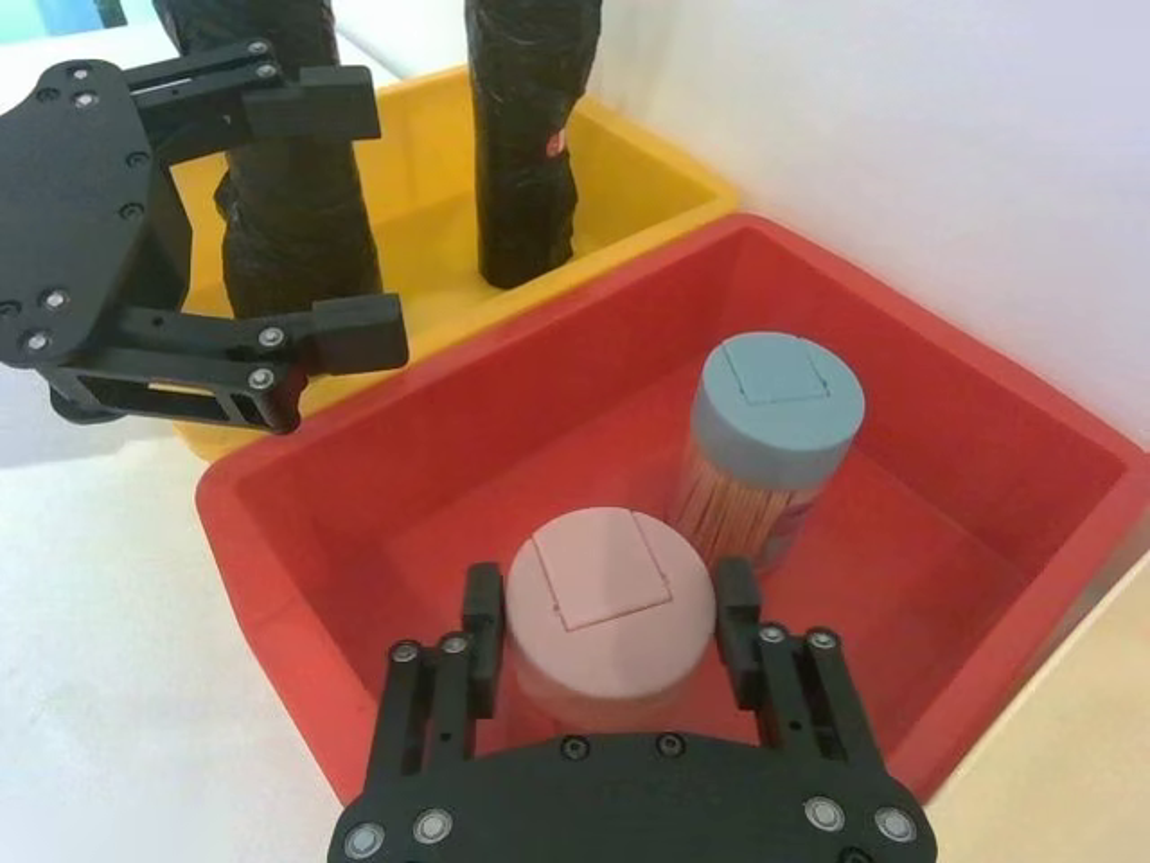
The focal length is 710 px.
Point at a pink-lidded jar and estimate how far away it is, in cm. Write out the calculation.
Location: (602, 657)
Edge pixels: (507, 606), (714, 606)
Apparent span = 714 − 507 = 207 px
Real span ≈ 4.3 cm
Depth = focal length × real span ÷ apparent span = 710 × 4.3 ÷ 207 = 14.7 cm
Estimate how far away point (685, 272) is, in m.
0.275
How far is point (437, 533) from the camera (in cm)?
25.7
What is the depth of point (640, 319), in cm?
27.3
